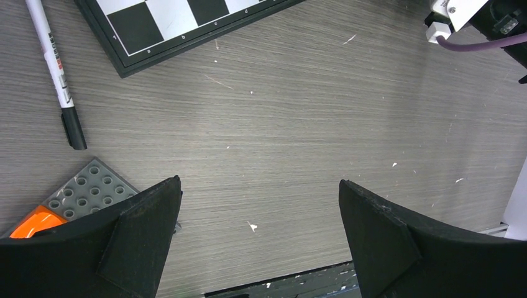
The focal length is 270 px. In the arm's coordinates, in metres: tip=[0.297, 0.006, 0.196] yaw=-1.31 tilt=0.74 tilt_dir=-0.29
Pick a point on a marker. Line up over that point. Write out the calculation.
Marker: pixel (70, 118)
Spot straight below the gripper: (192, 129)
Offset right in the image ≈ -0.113 m
Offset up in the image ≈ 0.021 m
Image right, in the arm's axes = (cos(yaw), sin(yaw)) = (cos(-1.31), sin(-1.31)) = (0.258, -0.966)
Image up, in the arm's axes = (-sin(yaw), cos(yaw)) = (0.966, 0.258)
Move = offset right * image right + offset up * image up = -0.113 * (0.258, -0.966) + 0.021 * (0.966, 0.258) = (-0.009, 0.115) m
Target = tip + move = (0.297, 0.006) + (-0.009, 0.115) = (0.288, 0.121) m
Distance to move = sqrt((-0.009)^2 + 0.115^2) = 0.115 m
Already lined up (within 0.02 m)? 0.115 >= 0.02, so no
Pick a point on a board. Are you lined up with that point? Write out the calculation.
Board: pixel (147, 30)
Spot straight below the gripper: (192, 129)
Offset right in the image ≈ -0.040 m
Offset up in the image ≈ 0.100 m
Image right, in the arm's axes = (cos(yaw), sin(yaw)) = (cos(-1.31), sin(-1.31)) = (0.258, -0.966)
Image up, in the arm's axes = (-sin(yaw), cos(yaw)) = (0.966, 0.258)
Move = offset right * image right + offset up * image up = -0.040 * (0.258, -0.966) + 0.100 * (0.966, 0.258) = (0.086, 0.064) m
Target = tip + move = (0.297, 0.006) + (0.086, 0.064) = (0.383, 0.070) m
Distance to move = sqrt(0.086^2 + 0.064^2) = 0.107 m
Lined up (within 0.02 m)? 0.107 >= 0.02, so no
